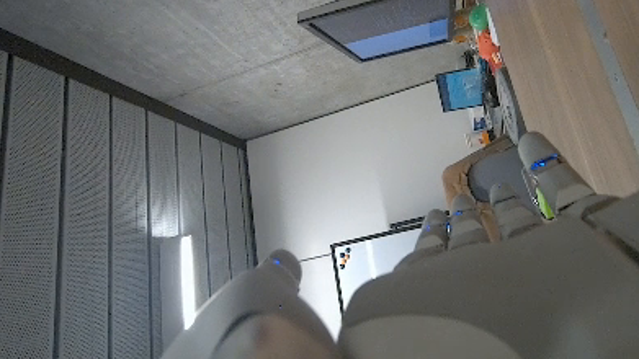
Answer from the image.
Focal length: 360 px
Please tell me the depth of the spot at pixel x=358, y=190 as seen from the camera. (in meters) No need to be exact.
2.39 m.
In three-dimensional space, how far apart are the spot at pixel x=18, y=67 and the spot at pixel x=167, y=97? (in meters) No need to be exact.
0.65 m.
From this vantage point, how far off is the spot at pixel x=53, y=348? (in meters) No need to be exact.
1.42 m.
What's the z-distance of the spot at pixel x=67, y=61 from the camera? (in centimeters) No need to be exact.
167 cm.
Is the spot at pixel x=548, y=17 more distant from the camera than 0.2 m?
Yes.
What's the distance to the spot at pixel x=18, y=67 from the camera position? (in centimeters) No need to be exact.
149 cm.
